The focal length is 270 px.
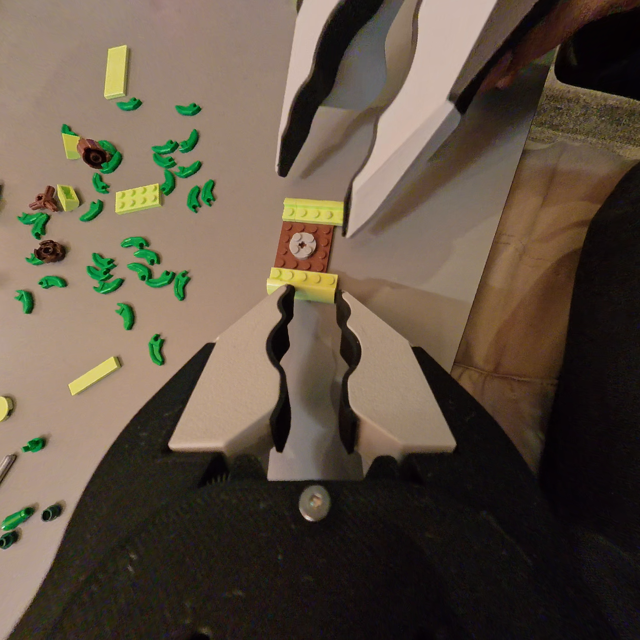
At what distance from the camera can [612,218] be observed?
0.446 feet

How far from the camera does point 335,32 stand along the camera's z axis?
11.6cm

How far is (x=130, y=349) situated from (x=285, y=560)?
16.8cm

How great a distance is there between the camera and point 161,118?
201mm

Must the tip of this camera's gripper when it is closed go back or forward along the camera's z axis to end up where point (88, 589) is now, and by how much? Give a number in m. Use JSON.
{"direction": "back", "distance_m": 0.112}

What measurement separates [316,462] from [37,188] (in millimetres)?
279

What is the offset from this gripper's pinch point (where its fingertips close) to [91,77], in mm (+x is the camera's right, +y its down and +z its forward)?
(-186, -183, 66)

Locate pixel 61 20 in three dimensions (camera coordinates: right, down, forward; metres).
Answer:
(-0.228, -0.264, 0.237)

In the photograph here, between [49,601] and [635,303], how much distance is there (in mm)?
191

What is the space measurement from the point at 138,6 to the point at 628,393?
0.42 m

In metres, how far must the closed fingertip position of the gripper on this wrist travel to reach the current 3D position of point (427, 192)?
0.09

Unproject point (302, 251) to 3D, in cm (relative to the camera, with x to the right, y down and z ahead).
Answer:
(-1.0, -4.1, 15.9)

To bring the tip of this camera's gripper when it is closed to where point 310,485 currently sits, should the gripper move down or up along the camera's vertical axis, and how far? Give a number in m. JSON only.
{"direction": "down", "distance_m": 0.047}

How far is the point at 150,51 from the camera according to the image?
0.22 metres

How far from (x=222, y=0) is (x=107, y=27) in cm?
10.2

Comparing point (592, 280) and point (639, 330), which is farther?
point (592, 280)

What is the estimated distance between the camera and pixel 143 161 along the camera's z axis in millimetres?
195

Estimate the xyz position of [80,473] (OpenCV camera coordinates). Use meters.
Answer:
(-0.138, 0.088, 0.155)

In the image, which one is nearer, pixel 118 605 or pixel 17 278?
pixel 118 605

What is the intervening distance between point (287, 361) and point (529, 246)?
0.509 ft

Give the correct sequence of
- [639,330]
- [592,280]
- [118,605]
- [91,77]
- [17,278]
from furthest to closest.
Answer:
[91,77], [17,278], [592,280], [639,330], [118,605]

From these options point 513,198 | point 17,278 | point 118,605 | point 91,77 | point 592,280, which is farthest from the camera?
point 91,77

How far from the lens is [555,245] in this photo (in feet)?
0.51

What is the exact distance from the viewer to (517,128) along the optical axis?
164 millimetres

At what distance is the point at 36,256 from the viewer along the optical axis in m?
0.18

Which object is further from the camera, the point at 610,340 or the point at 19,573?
the point at 19,573

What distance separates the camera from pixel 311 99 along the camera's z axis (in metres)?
0.13
